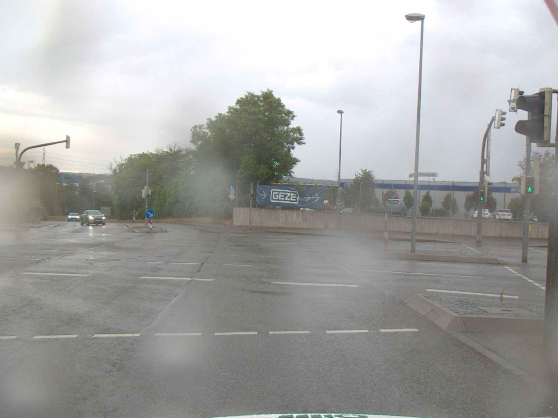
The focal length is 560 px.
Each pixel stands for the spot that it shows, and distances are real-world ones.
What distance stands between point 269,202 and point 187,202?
3052 cm

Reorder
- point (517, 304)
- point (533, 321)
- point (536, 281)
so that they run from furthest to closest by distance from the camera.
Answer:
point (536, 281), point (517, 304), point (533, 321)

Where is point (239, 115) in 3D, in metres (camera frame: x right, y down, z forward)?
(-3.43, -7.84, 49.23)

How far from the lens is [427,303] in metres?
8.62

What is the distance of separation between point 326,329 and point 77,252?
14.9 meters

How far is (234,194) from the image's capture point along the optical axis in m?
47.5

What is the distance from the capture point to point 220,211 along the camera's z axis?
5562 cm

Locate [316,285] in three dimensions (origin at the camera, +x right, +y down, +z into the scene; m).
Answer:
(0.74, 1.44, 11.20)

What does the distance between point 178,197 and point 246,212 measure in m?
35.6

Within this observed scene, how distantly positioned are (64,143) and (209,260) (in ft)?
96.2

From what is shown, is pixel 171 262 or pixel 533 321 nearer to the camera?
pixel 533 321

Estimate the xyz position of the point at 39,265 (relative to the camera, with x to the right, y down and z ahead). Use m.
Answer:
(-6.43, 1.44, 15.34)

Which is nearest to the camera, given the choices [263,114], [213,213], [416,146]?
[416,146]

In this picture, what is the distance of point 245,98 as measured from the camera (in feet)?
157

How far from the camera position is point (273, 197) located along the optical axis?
44175mm

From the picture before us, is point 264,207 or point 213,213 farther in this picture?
point 213,213

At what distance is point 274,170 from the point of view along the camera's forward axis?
50.0m

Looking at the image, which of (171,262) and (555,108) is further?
(171,262)

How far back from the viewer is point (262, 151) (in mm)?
48028

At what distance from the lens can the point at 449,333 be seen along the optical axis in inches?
276

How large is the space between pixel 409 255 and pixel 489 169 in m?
15.2

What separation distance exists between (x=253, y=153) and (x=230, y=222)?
239 inches

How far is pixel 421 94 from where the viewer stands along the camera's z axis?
19.8m
